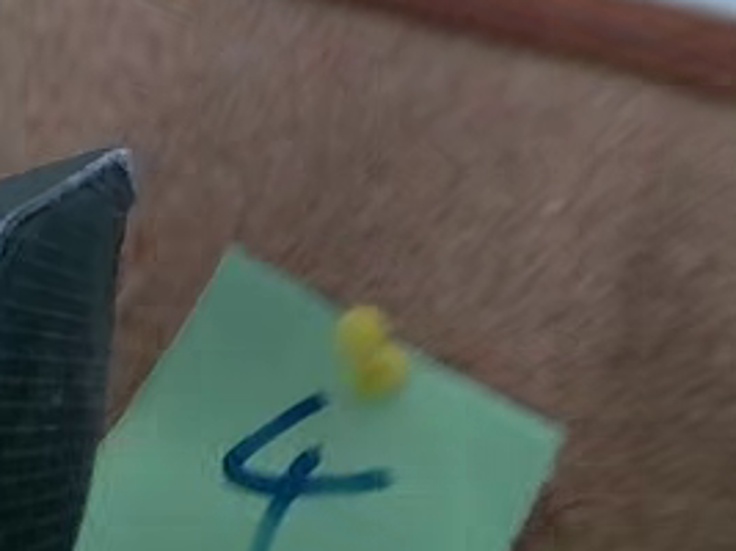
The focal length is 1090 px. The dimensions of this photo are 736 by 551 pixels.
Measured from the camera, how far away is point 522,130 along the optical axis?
0.573 feet

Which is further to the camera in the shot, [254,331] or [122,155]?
[254,331]

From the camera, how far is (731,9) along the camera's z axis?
0.200 metres

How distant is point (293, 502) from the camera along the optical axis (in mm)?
138

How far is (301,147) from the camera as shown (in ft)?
0.562

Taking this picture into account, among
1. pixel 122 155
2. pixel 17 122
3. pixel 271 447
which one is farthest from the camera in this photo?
pixel 17 122

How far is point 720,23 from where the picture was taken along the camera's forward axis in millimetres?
186

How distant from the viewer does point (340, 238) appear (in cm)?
16.2

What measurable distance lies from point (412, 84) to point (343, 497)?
0.237 feet

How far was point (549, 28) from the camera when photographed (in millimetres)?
186

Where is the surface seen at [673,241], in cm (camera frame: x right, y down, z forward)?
(4.6, -0.5, 16.5)

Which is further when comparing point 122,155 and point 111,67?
point 111,67

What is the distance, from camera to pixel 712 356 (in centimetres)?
15.4

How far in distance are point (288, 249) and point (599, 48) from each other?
6.7 centimetres

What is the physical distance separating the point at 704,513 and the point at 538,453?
0.073 ft

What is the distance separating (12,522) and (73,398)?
1.3 centimetres

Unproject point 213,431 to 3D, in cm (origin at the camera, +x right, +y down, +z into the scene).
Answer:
(-2.0, 2.0, 14.3)

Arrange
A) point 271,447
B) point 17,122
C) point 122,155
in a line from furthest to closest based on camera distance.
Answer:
point 17,122 > point 271,447 > point 122,155

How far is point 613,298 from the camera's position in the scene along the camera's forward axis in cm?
15.9

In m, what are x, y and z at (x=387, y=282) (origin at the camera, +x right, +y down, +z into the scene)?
(0.003, 0.001, 0.159)

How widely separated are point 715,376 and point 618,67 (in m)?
0.058
